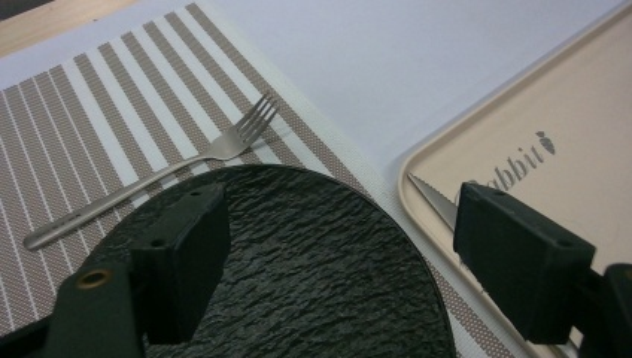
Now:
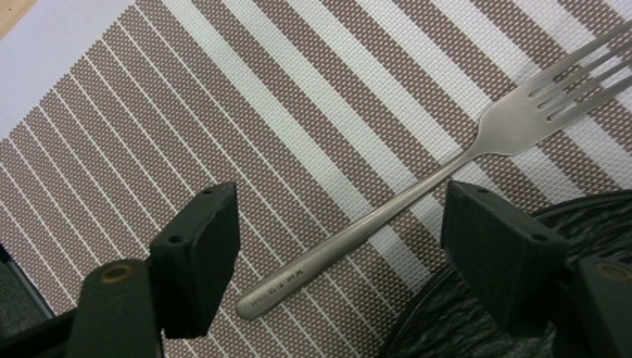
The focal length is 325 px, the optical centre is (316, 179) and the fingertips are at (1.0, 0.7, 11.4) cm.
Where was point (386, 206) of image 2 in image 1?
[148, 178]
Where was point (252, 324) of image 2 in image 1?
[32, 255]
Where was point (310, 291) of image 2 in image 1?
[83, 232]
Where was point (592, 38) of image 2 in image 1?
[260, 95]
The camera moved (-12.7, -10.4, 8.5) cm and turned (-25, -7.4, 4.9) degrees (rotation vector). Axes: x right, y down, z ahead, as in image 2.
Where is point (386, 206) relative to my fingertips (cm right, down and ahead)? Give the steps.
Same point in image 1: (148, 178)
Lens distortion: small
Corrected for the turn = (148, 178) rotated by (25, 7.4, -4.9) degrees = (180, 45)
Disparity in x = 180 - 386 = -206 px
Pixels from centre = 180 - 316 = -136 px
Depth = (focal length * move right - pixels from centre * move ahead) / disparity = (325 * (-12.7) - (-136) * 8.5) / (-206) = (-4127.5 - (-1156)) / (-206) = -2971.5 / (-206) = 14.4 cm
Right of the camera = (x - centre x) * depth / focal length = (386 - 316) * 14.4 / 325 = 3.1 cm
Down from the camera = (y - centre y) * depth / focal length = (206 - 179) * 14.4 / 325 = 1.2 cm
Offset = (right, down, depth) - fingertips = (3.1, 1.2, 14.4) - (1.0, 0.7, 11.4) = (2.1, 0.5, 3.0) cm
Between the fingers? no
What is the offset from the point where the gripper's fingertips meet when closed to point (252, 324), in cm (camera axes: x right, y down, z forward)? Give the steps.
Same point in image 1: (32, 255)
Lens distortion: small
Corrected for the turn = (32, 255) rotated by (25, 7.4, -4.9) degrees = (104, 130)
Disparity in y = 130 - 324 = -194 px
Pixels from centre = 130 - 179 = -49 px
Depth = (focal length * move down - pixels from centre * move ahead) / disparity = (325 * (-10.4) - (-49) * 8.5) / (-194) = (-3380 - (-416.5)) / (-194) = -2963.5 / (-194) = 15.3 cm
Right of the camera = (x - centre x) * depth / focal length = (252 - 316) * 15.3 / 325 = -3.0 cm
Down from the camera = (y - centre y) * depth / focal length = (324 - 179) * 15.3 / 325 = 6.8 cm
Offset = (right, down, depth) - fingertips = (-3.0, 6.8, 15.3) - (1.0, 0.7, 11.4) = (-4.0, 6.1, 3.9) cm
Between the fingers? no
